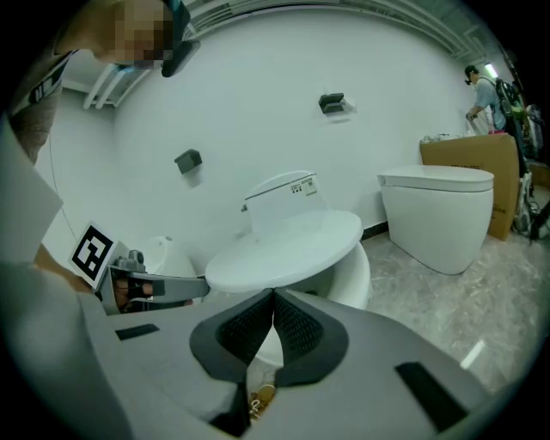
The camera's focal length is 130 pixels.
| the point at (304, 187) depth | 564 mm |
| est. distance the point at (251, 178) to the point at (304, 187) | 476 mm |
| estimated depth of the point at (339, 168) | 831 mm |
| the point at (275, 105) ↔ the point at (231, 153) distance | 478 mm |
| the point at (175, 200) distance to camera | 979 mm |
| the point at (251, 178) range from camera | 895 mm |
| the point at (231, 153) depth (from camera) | 858 mm |
